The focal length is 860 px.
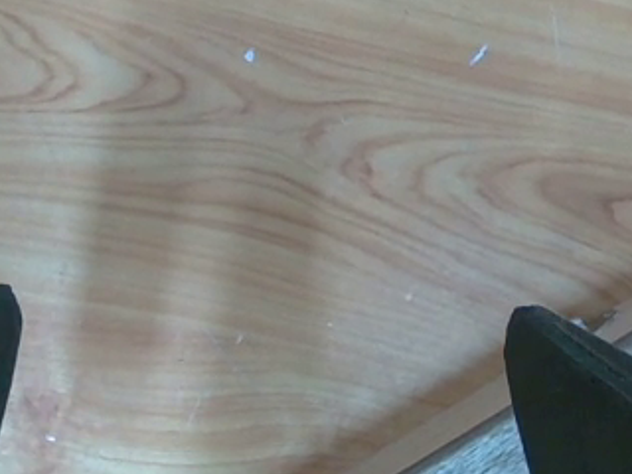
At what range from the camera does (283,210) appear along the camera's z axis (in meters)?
0.238

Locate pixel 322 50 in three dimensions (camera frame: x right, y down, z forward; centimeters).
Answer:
(0.1, -5.2, 23.6)

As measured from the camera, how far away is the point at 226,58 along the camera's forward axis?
9.16 inches

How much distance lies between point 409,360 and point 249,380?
4.6 centimetres

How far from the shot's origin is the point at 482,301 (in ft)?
0.808

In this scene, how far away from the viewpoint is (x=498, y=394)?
9.34 inches

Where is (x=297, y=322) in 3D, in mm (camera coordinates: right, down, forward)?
(-6, 24, 240)

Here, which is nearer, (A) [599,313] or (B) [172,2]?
(B) [172,2]

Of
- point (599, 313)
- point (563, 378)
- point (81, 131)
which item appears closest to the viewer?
point (563, 378)

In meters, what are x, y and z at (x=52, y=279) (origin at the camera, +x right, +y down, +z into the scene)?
(-0.073, 0.012, 0.231)

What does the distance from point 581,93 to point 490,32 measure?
0.031m

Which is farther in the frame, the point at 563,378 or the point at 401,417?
the point at 401,417

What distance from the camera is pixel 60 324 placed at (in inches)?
9.15

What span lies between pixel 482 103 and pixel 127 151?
0.100 meters

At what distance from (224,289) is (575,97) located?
113 mm

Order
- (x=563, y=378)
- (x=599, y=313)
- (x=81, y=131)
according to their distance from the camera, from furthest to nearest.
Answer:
(x=599, y=313) → (x=81, y=131) → (x=563, y=378)

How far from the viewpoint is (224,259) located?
23.7 cm

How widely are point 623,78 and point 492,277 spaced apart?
0.068 metres

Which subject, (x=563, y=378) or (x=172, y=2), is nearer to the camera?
(x=563, y=378)

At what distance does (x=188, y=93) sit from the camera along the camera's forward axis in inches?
9.14

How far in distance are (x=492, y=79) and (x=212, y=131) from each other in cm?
8.0

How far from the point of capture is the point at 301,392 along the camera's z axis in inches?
9.52

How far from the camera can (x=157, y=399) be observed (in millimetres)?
237
